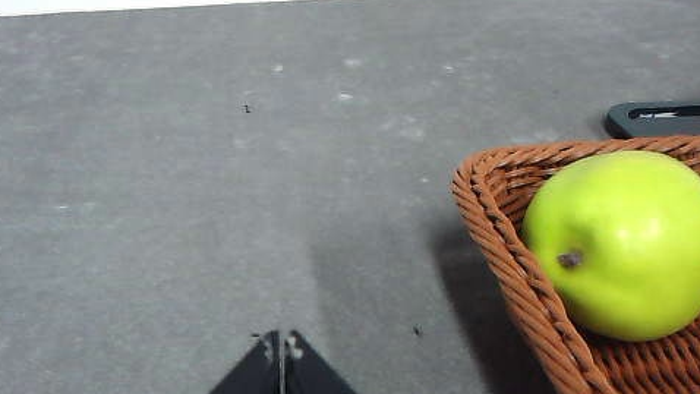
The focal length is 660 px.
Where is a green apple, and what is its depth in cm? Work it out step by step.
Position in the image: (631, 245)
Opposite edges: (578, 160), (690, 323)
Size in the image = sqrt((690 - 578)**2 + (323 - 160)**2) = 198 px
True size ~ 7.1 cm
Depth = focal length * true size / size in the image = 660 * 7.1 / 198 = 23.7 cm
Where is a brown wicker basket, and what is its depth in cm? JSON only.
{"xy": [527, 276], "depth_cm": 22.7}
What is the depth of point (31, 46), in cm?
62.2
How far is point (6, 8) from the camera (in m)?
0.69
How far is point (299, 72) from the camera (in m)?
0.55
